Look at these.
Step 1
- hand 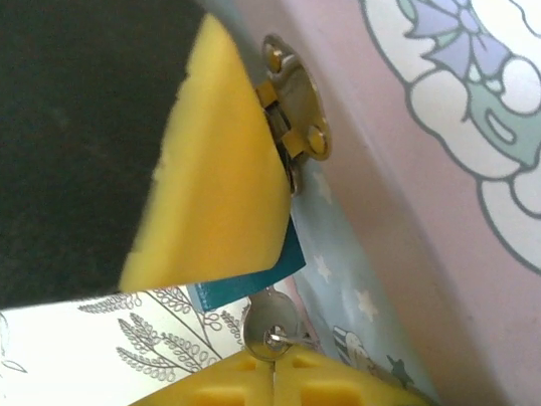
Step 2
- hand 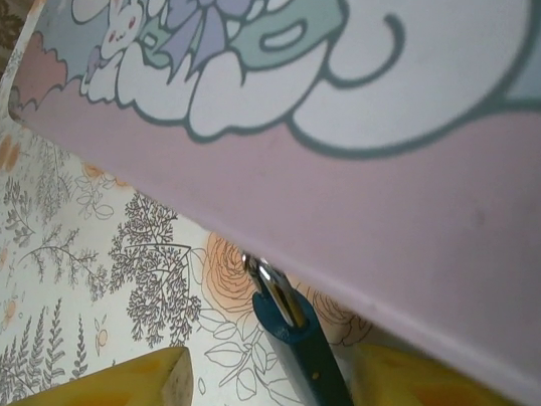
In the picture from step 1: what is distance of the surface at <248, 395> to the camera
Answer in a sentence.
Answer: The image puts the surface at <248, 395> at a depth of 6.8 centimeters.
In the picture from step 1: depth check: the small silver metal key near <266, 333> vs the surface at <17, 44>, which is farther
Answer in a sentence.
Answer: Comparing how far the small silver metal key near <266, 333> and the surface at <17, 44> are from the camera, the farther is the small silver metal key near <266, 333>.
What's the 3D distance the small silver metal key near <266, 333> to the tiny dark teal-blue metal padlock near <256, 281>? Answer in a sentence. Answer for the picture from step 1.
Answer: The estimated distance from the tiny dark teal-blue metal padlock near <256, 281> to the small silver metal key near <266, 333> is 1.6 centimeters.
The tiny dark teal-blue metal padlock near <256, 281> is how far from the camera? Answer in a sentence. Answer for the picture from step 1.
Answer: Along the camera's viewing axis, the tiny dark teal-blue metal padlock near <256, 281> is 7.2 centimeters out.
